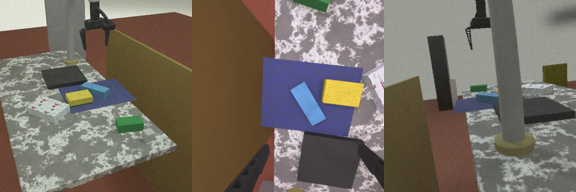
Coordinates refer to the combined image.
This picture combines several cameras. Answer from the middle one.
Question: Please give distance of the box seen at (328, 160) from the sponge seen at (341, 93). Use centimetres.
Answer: about 25.8 centimetres

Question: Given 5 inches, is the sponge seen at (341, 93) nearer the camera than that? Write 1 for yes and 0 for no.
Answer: 0

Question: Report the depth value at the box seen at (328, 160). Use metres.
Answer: about 0.358 metres

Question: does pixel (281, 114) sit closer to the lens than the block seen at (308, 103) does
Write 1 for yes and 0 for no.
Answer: 0

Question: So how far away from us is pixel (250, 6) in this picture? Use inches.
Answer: about 43.0 inches

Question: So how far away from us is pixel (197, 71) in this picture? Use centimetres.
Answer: about 40.7 centimetres

